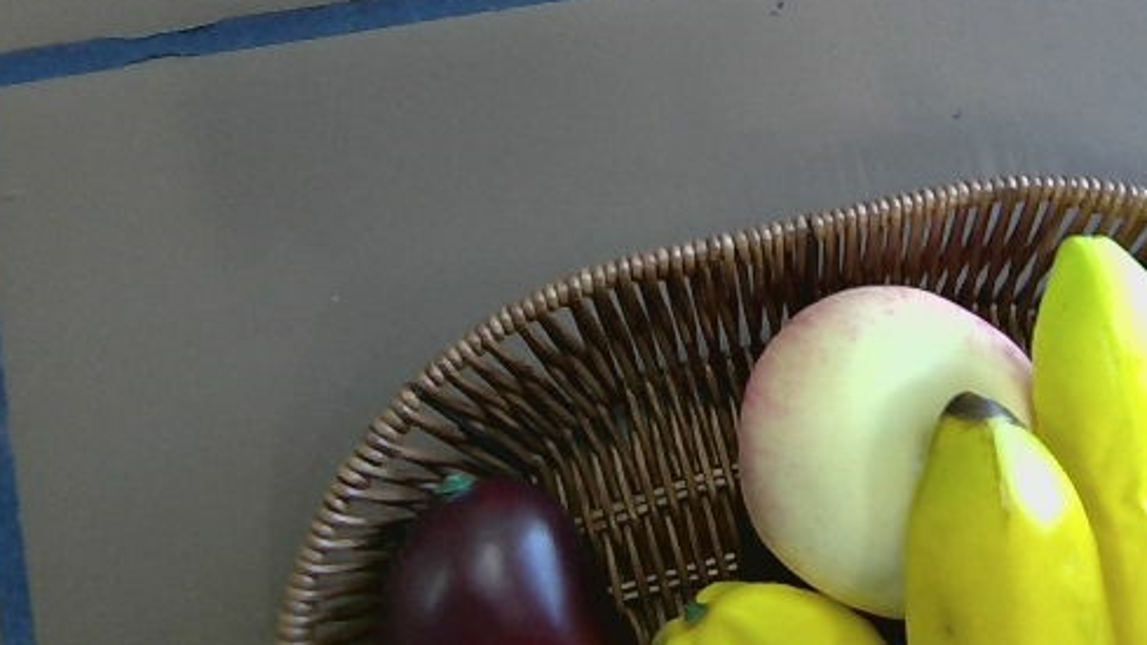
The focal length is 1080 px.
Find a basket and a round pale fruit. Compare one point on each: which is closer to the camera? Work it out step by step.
Basket: at (596, 390), depth ≈ 30.3 cm
Round pale fruit: at (862, 371), depth ≈ 25.3 cm
Comparison: 25.3 < 30.3
Closer: round pale fruit
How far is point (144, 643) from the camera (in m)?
0.30
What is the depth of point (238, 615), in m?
0.31
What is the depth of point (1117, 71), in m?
0.34
